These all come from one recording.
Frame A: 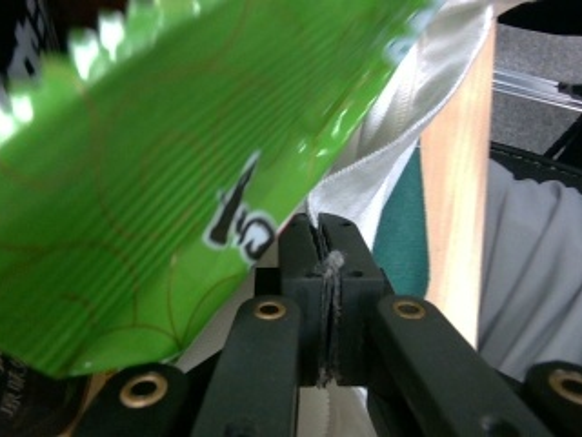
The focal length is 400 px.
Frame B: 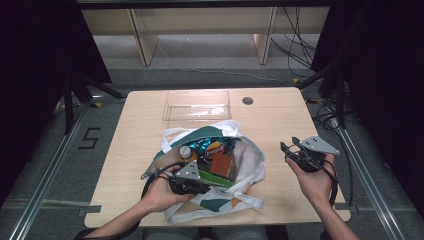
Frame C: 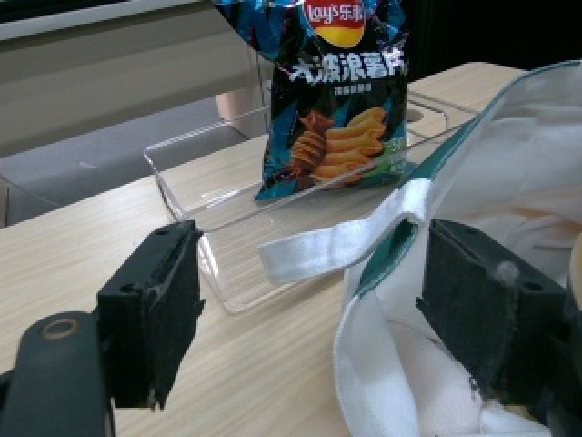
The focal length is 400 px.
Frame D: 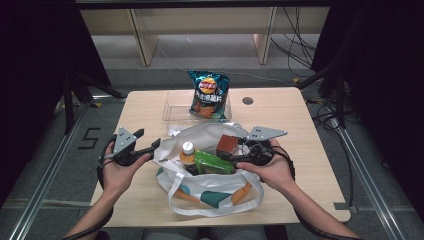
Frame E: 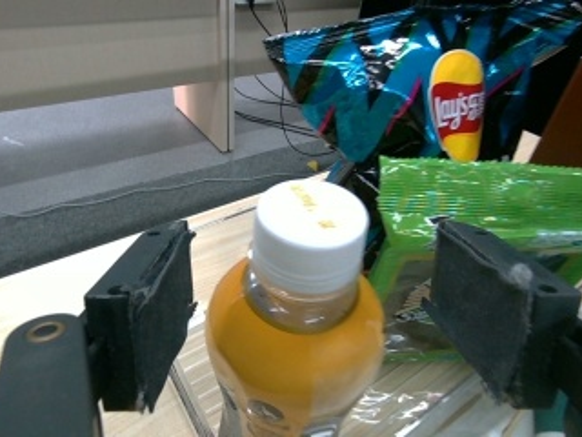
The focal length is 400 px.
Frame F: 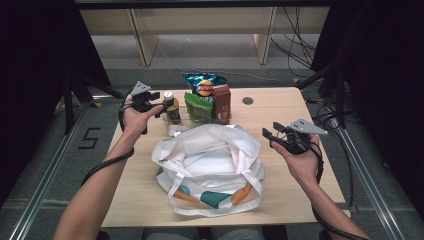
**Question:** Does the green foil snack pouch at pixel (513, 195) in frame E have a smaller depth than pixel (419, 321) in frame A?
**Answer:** No

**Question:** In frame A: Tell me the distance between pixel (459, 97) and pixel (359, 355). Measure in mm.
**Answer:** 200 mm

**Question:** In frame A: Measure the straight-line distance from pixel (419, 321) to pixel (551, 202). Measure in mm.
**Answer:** 245 mm

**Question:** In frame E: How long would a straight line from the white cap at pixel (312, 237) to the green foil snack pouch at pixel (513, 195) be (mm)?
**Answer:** 110 mm

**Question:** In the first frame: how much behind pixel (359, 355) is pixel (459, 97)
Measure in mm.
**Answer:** 151 mm

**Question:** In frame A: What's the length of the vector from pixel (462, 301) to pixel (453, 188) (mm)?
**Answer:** 60 mm

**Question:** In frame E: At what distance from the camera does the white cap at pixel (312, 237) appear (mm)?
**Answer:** 96 mm

